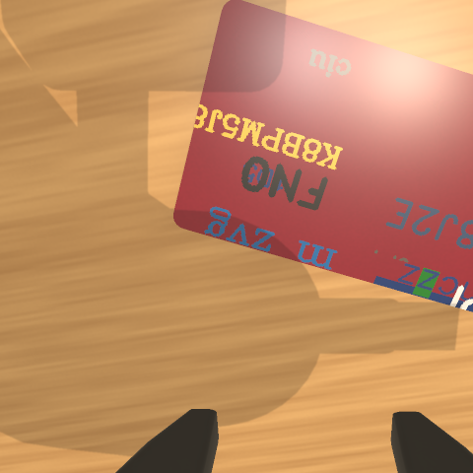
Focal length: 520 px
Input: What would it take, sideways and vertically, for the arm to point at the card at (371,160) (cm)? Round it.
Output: 2 centimetres to the right and 4 centimetres up
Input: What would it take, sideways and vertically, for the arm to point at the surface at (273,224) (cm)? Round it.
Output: 1 centimetre to the left and 3 centimetres up
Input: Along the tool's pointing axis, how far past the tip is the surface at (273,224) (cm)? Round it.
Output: Around 4 centimetres
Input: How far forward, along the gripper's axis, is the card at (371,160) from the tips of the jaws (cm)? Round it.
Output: Around 4 centimetres
